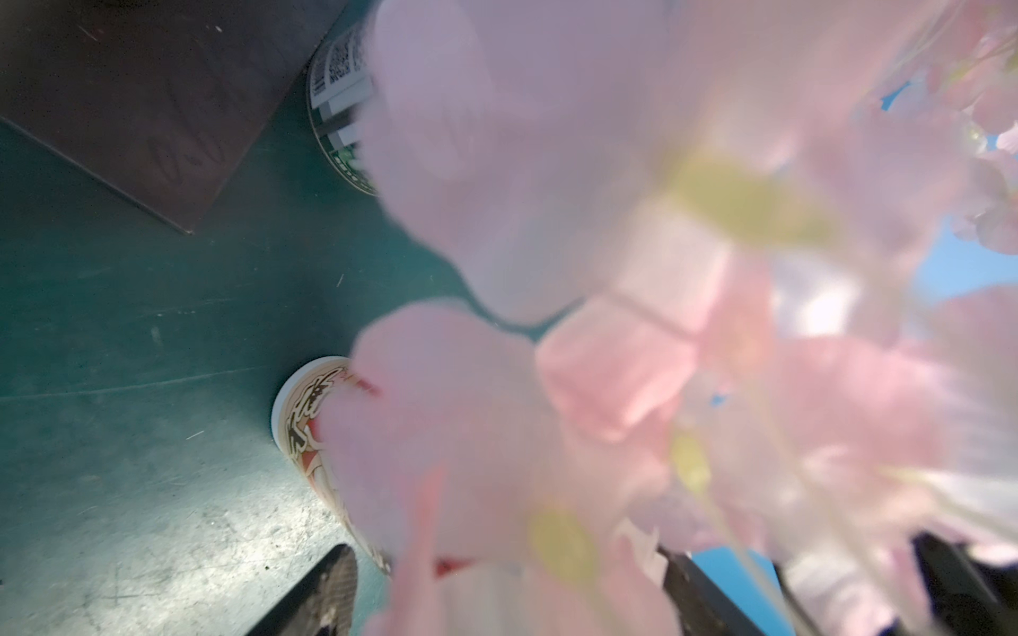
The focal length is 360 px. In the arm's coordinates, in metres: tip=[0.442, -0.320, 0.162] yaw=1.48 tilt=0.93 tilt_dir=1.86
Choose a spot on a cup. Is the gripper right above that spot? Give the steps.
Cup: at (305, 419)
Where the gripper would land: (309, 429)
Offset right in the image ≈ 0.000 m
Offset up in the image ≈ 0.004 m
Image right, in the arm's axes = (cos(yaw), sin(yaw)) = (cos(1.48), sin(1.48)) = (0.091, 0.996)
Image up, in the arm's axes = (-sin(yaw), cos(yaw)) = (-0.996, 0.091)
Move = offset right * image right + offset up * image up = 0.000 * (0.091, 0.996) + 0.004 * (-0.996, 0.091) = (-0.004, 0.000) m
New position = tip + move = (0.442, -0.320) + (-0.004, 0.000) = (0.438, -0.320) m
Length of the move = sqrt((-0.004)^2 + 0.000^2) = 0.004 m
Lined up (within 0.02 m)? 0.004 < 0.02, so yes
